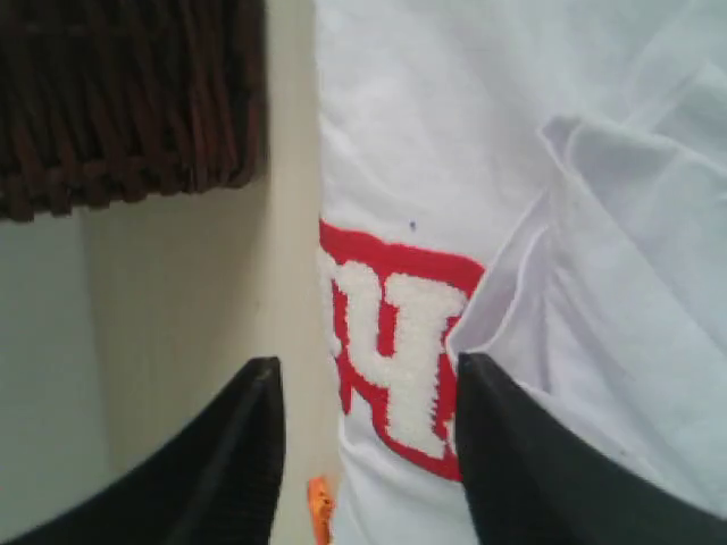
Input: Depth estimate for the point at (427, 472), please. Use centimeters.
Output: The depth is 26.2 centimeters.
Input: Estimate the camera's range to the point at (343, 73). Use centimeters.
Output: The depth is 23.5 centimeters.
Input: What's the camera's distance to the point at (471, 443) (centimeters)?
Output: It's 10.1 centimeters away.
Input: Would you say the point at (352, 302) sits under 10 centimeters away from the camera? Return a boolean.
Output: false
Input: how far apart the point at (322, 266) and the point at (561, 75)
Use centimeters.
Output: They're about 14.1 centimeters apart.
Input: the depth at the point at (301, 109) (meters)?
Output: About 0.257 meters from the camera.
